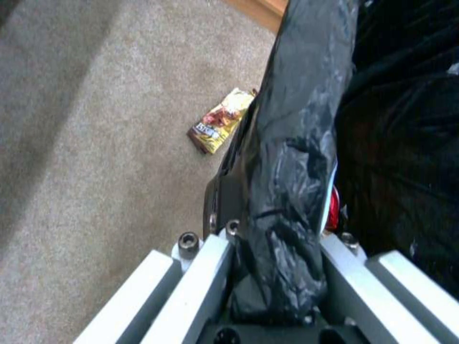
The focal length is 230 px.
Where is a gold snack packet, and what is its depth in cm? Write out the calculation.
Pixel: (209, 133)
Edges: (197, 146), (245, 91)
Apparent size = sqrt((245 - 197)^2 + (146 - 91)^2) = 73 px
Actual size: about 17.6 cm
Distance from the camera = focal length * actual size / apparent size = 230 * 17.6 / 73 = 55.5 cm
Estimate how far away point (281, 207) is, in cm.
7.3
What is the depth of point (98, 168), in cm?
44.8
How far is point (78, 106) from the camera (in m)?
0.465
